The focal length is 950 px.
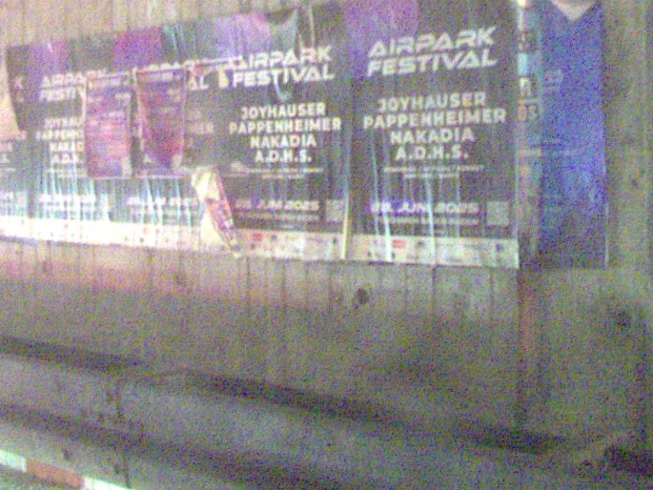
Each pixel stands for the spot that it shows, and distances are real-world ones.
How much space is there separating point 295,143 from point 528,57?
0.87m

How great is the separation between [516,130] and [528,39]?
0.85ft

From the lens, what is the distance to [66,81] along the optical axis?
3.90 metres

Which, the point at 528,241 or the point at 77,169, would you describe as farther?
the point at 77,169

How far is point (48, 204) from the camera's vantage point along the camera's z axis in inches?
158

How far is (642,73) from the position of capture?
2.63m

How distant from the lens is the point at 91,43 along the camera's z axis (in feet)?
12.7

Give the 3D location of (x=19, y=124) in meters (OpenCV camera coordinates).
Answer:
(-1.37, -0.52, 4.13)

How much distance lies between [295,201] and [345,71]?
0.47 m

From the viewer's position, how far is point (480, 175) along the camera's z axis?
9.34ft

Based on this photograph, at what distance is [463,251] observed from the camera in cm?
287

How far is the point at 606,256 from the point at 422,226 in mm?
564

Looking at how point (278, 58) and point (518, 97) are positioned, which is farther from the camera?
point (278, 58)

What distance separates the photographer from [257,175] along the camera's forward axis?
3.37 meters

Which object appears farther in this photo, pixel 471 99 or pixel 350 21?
pixel 350 21

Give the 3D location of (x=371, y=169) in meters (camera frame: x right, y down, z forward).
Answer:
(0.14, -0.24, 3.05)

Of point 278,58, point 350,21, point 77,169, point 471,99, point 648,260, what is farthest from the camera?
point 77,169

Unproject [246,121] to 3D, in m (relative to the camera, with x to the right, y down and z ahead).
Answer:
(-0.29, -0.43, 3.35)

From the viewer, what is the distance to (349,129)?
313cm

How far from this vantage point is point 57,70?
13.0 feet

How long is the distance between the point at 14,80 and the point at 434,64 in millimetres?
2114

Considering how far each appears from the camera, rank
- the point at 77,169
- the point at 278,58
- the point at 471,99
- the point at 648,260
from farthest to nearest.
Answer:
the point at 77,169, the point at 278,58, the point at 471,99, the point at 648,260

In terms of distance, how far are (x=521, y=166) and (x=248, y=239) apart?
108 centimetres
